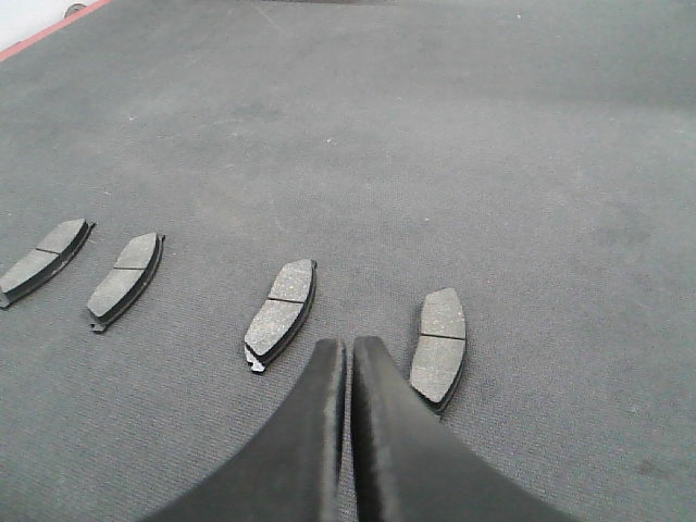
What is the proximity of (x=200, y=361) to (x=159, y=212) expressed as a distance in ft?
0.679

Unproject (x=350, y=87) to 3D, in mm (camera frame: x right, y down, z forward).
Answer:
(6, -209, 725)

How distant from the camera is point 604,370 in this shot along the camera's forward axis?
37.7cm

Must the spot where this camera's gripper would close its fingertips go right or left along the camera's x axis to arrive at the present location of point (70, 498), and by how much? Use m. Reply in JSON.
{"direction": "left", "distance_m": 0.178}

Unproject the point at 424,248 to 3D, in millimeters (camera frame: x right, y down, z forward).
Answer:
(70, 6, 484)

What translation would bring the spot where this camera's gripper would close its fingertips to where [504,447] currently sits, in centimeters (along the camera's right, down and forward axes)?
(10.0, 10.1, 22.4)

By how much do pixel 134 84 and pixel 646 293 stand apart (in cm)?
71.7

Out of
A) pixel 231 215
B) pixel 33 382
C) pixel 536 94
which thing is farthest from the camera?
pixel 536 94

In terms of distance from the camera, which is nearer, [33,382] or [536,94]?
[33,382]

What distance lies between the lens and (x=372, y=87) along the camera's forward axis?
0.719 metres

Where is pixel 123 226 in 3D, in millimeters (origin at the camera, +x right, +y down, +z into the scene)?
(-226, -16, 550)

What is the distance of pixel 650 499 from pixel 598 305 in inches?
5.78

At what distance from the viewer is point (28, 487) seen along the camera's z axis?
358 millimetres

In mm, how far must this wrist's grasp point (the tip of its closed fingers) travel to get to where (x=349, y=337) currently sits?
303

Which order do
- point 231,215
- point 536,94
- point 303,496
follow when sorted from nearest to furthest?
1. point 303,496
2. point 231,215
3. point 536,94

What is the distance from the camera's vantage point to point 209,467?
1.167 feet

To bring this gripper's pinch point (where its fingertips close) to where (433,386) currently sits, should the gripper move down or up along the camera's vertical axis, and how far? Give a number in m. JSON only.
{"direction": "down", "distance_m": 0.068}

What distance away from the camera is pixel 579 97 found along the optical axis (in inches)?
25.61

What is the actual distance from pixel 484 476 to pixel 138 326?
16.86 inches

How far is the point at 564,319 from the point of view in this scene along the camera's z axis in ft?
1.350

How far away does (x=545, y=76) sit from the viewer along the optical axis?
2.278 feet

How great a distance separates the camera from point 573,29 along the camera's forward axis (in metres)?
0.792

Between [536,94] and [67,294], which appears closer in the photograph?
[67,294]

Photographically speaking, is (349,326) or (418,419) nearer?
(418,419)

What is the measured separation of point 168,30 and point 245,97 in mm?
327

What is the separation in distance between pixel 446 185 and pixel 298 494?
505 mm

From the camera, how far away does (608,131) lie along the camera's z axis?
0.591m
